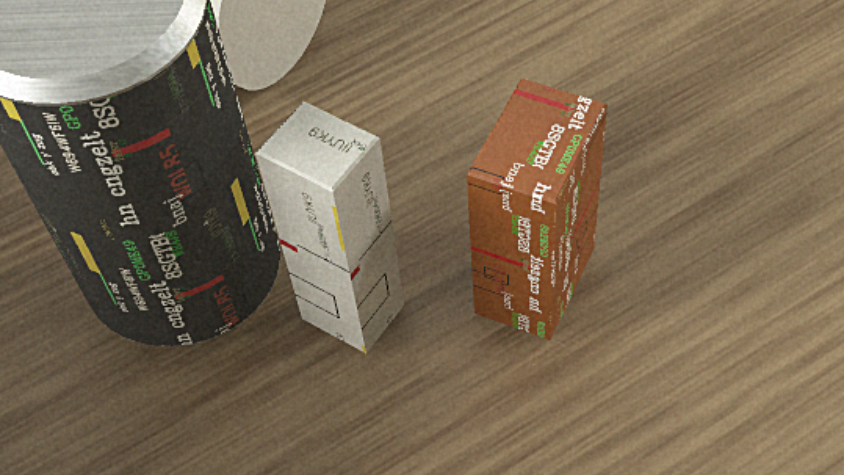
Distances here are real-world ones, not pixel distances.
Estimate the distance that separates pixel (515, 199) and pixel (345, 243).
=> 5.0 centimetres
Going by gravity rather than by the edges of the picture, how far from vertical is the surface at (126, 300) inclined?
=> 0°
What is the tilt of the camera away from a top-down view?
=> 37°
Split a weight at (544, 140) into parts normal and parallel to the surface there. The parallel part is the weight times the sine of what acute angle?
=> 0°
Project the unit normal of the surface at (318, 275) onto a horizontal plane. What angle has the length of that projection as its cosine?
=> 0°
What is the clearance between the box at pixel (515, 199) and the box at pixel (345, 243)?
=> 2.4 centimetres
